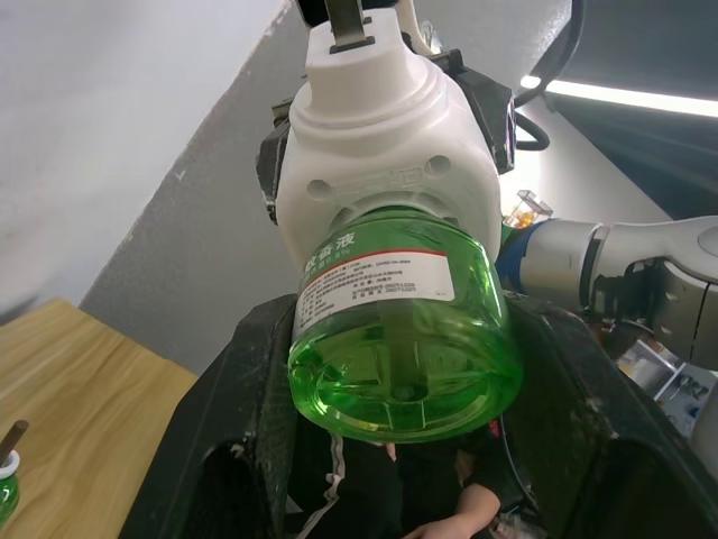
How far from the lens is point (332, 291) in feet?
0.25

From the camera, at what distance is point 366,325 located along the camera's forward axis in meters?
0.07

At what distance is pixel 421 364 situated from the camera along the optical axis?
0.07 metres

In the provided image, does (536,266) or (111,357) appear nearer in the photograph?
(536,266)

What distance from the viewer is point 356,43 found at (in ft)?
0.30

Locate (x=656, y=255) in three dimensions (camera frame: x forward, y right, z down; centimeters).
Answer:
(24.2, 16.5, -0.5)

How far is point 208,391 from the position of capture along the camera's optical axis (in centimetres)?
6.5

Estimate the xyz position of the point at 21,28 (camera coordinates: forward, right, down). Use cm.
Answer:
(26.3, -19.7, -13.9)

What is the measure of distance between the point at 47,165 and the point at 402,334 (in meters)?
0.41

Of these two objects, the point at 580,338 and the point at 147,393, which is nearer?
the point at 580,338

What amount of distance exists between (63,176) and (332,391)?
16.84 inches

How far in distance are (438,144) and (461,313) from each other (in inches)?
1.57

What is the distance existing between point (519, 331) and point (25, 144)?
386 mm

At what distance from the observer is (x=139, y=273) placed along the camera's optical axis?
68.6 centimetres

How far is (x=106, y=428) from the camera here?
37.9cm

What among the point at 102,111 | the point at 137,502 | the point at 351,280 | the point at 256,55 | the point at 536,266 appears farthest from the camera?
the point at 256,55

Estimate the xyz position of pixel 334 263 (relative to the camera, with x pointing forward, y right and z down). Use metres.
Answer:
(0.083, -0.004, 0.000)

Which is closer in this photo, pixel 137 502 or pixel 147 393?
pixel 137 502

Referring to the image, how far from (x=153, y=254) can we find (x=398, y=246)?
68.1 cm

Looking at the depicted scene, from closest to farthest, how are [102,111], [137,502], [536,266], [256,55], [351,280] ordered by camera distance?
[137,502] < [351,280] < [536,266] < [102,111] < [256,55]

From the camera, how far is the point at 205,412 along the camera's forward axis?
6.1 cm

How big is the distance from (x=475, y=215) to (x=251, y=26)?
572 mm

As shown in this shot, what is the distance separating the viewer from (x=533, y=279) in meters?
0.28
